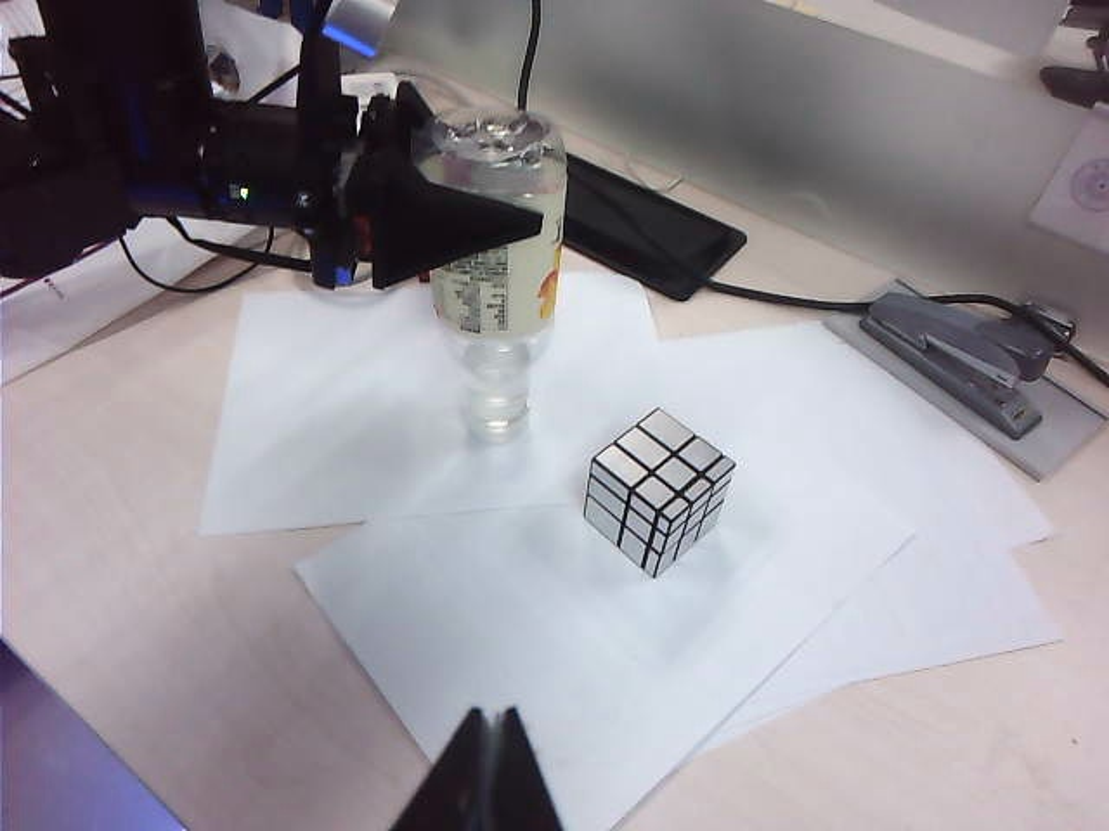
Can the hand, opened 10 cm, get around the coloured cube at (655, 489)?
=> Yes.
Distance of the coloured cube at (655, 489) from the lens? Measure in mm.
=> The range from the camera to the coloured cube at (655, 489) is 416 mm.
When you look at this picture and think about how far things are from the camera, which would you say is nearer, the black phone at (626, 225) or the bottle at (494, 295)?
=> Of the black phone at (626, 225) and the bottle at (494, 295), the shallower in depth is the bottle.
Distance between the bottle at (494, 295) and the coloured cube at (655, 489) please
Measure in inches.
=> The straight-line distance between the bottle at (494, 295) and the coloured cube at (655, 489) is 5.2 in.
